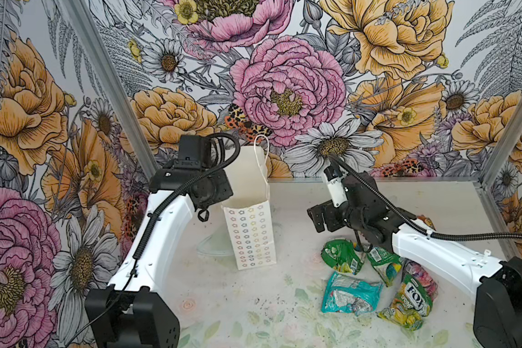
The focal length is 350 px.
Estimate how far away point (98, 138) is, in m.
0.94
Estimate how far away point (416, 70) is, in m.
0.97
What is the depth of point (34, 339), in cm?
71.3
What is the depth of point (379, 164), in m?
1.24
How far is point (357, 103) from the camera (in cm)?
104.6
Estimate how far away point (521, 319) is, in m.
0.51
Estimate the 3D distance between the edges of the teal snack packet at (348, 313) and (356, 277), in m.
0.10
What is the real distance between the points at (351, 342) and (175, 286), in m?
0.51
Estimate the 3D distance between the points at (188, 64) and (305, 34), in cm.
32.9
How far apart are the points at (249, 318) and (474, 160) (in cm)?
93.1
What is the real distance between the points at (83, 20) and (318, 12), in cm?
56.7
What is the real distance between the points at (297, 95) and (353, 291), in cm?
58.3
